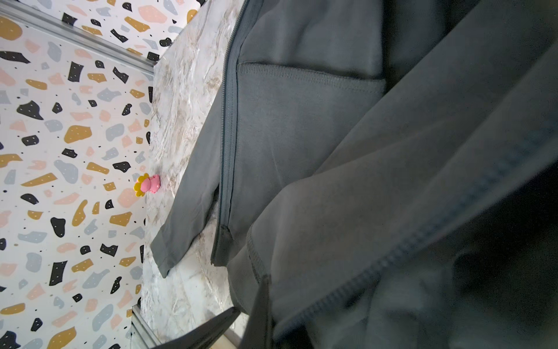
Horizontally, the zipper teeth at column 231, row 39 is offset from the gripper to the left.
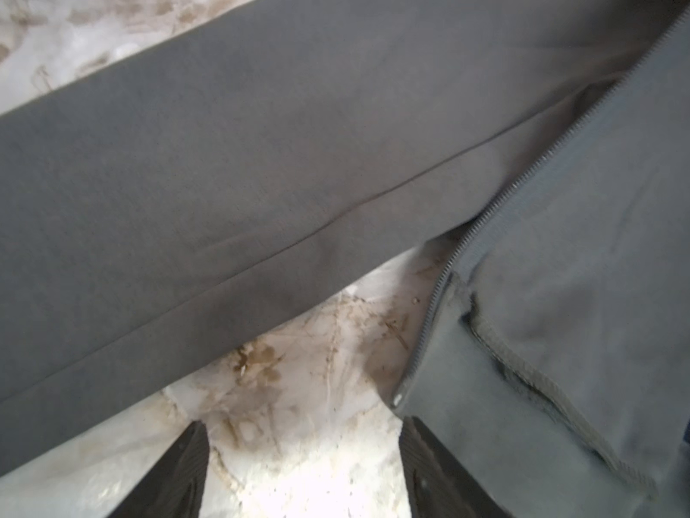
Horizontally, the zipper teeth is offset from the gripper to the right.
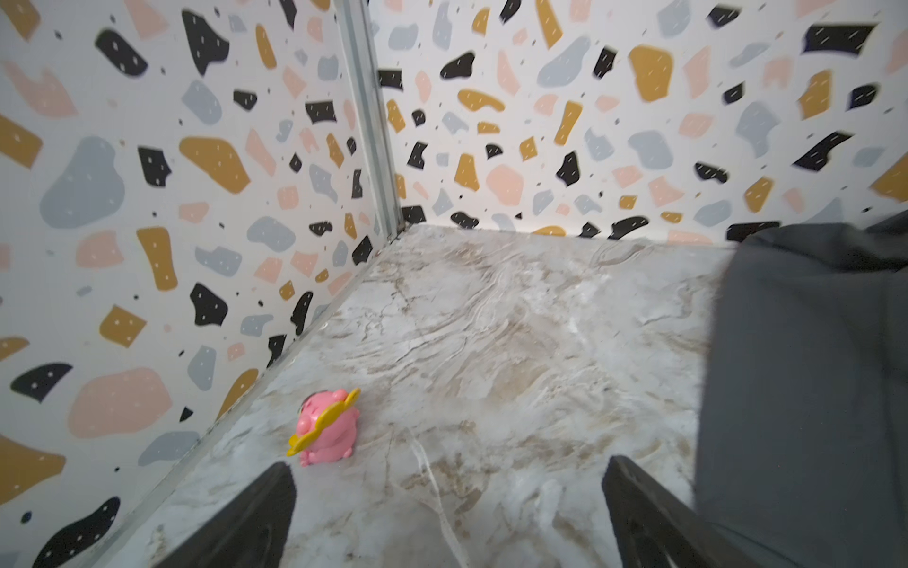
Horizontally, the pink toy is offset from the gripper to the left.
